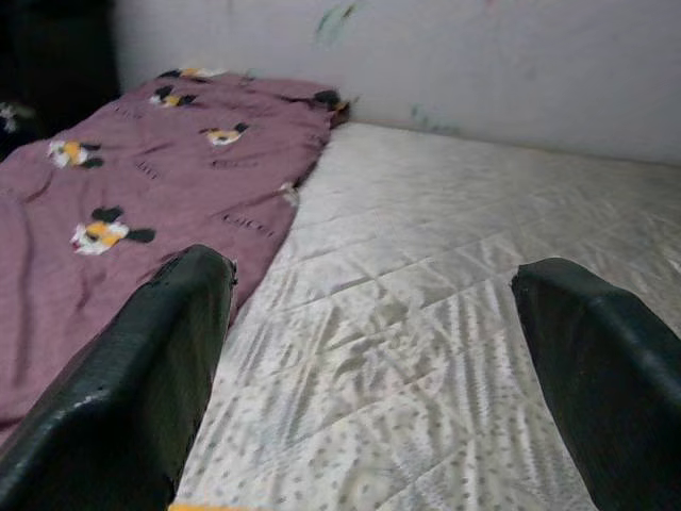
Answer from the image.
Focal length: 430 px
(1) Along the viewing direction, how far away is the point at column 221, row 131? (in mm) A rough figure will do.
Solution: 1070 millimeters
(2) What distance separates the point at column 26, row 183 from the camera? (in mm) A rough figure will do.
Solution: 808 millimeters
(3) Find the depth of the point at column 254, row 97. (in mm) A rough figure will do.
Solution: 1231 millimeters
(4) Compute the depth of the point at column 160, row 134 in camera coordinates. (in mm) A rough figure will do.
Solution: 1022 millimeters
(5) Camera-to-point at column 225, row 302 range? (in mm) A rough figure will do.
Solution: 95 millimeters
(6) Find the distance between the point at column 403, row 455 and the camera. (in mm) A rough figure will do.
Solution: 458 millimeters
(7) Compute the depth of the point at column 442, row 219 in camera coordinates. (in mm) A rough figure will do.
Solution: 887 millimeters
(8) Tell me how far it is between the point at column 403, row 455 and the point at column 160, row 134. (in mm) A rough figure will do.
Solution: 894 millimeters
